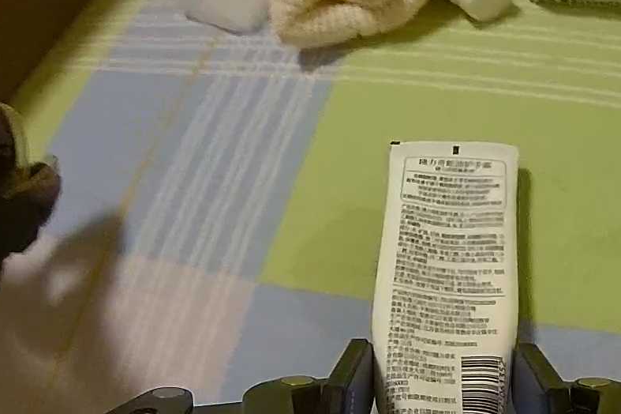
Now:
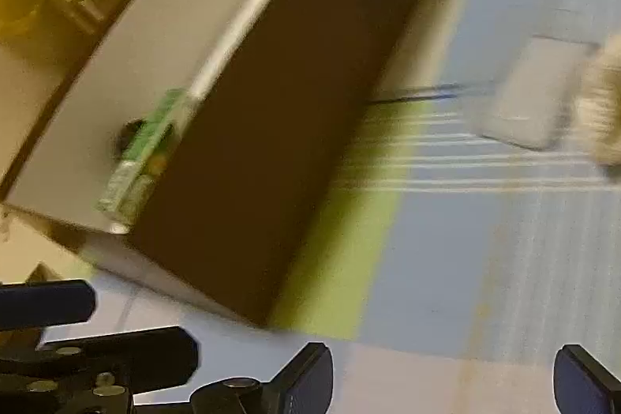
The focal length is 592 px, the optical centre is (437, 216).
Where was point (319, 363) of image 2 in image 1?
on the gripper
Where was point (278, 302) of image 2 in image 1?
out of view
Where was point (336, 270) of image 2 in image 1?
hidden
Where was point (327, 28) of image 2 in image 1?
out of view
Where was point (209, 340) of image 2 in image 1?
out of view
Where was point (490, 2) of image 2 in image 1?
out of view
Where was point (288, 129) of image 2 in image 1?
out of view
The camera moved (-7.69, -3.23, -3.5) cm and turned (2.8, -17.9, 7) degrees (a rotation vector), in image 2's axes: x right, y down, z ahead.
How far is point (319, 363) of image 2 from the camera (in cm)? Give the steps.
Same point in image 1: it moves with the camera, so can't triangulate
Depth ≈ 12.2 cm
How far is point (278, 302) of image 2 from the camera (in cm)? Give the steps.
Same point in image 1: out of view, so can't triangulate
Depth ≈ 35.0 cm
